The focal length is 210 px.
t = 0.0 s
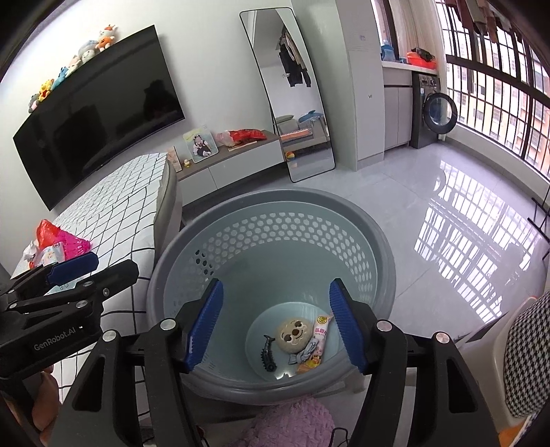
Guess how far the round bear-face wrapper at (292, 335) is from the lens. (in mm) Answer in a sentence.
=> The depth is 346 millimetres.
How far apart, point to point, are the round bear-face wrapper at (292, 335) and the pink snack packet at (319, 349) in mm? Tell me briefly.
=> Best guess: 57 millimetres.
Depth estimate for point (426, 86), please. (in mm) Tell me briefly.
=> Looks like 1275 millimetres.
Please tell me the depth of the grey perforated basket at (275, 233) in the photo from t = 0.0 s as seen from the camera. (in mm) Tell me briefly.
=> 339 millimetres.
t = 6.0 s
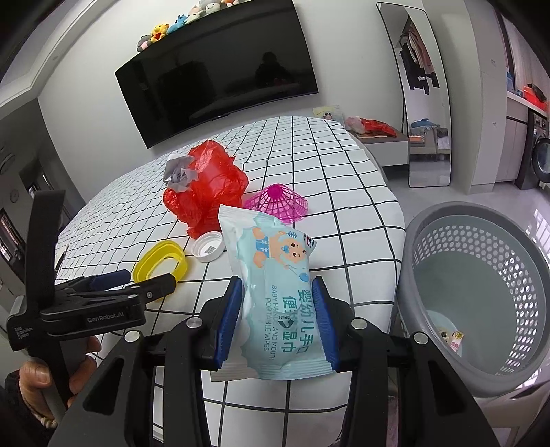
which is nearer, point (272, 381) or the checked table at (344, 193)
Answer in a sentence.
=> Point (272, 381) is closer to the camera.
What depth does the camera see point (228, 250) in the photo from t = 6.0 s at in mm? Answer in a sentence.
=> Point (228, 250) in the photo from t = 6.0 s sits about 121 millimetres away.
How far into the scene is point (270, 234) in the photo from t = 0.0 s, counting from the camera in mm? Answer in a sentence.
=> It's about 339 millimetres away.
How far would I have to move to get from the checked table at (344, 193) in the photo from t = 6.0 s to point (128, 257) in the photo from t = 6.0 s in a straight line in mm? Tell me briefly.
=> Estimated: 336 millimetres.
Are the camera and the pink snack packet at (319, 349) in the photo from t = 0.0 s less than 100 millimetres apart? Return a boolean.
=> False
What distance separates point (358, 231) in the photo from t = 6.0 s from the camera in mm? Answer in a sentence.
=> The depth is 200 millimetres.
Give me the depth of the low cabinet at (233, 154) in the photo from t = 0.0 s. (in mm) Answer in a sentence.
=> It's about 1342 millimetres away.
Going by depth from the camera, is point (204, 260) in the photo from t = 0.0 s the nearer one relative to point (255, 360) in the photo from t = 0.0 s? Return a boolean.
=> True
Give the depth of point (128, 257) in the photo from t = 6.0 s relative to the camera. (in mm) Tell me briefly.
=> Roughly 280 millimetres from the viewpoint.
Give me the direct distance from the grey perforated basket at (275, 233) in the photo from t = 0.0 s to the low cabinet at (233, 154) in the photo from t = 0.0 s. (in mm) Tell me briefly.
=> About 1174 millimetres apart.
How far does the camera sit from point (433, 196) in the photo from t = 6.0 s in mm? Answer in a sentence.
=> I'd estimate 1214 millimetres.
